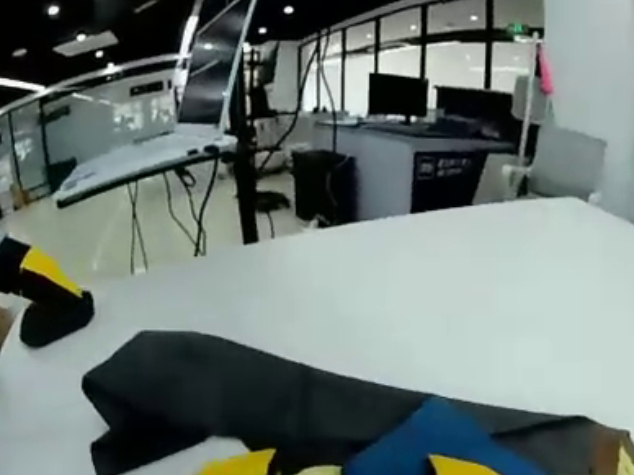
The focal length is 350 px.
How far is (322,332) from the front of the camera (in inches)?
10.78

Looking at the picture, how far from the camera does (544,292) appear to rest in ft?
1.03

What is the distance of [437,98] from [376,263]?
382.6 cm

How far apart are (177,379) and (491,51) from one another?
154.18 inches

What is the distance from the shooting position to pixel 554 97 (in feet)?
5.97

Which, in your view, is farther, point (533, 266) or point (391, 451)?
point (533, 266)

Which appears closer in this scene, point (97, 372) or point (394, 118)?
point (97, 372)

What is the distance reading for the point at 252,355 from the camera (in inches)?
9.18

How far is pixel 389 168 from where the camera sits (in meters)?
2.11

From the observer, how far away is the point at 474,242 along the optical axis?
439 millimetres

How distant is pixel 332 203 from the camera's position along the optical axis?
2438mm

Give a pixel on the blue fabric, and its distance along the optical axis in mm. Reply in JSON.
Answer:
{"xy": [453, 439], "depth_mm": 159}

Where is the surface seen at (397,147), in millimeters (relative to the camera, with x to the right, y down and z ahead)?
(476, -556, 2012)

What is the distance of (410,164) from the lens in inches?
76.71

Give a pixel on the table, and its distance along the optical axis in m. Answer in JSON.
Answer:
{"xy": [487, 284], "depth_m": 0.335}

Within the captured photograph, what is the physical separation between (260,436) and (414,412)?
94 millimetres

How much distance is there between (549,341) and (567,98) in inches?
91.96

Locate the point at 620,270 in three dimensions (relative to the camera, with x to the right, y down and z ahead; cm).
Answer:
(44.5, 2.4, 36.5)

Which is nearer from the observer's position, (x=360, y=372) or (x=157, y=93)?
(x=360, y=372)

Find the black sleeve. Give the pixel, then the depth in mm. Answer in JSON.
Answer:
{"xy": [241, 389], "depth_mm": 204}
